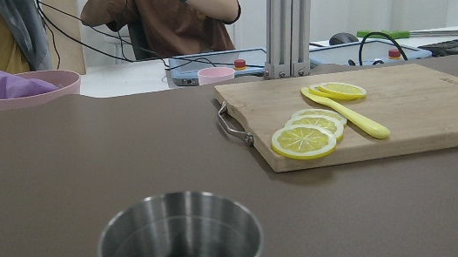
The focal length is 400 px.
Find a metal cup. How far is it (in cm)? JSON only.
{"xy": [182, 244], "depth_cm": 25.1}
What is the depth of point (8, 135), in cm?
50.7
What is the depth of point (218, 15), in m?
1.45
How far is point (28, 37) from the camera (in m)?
1.47
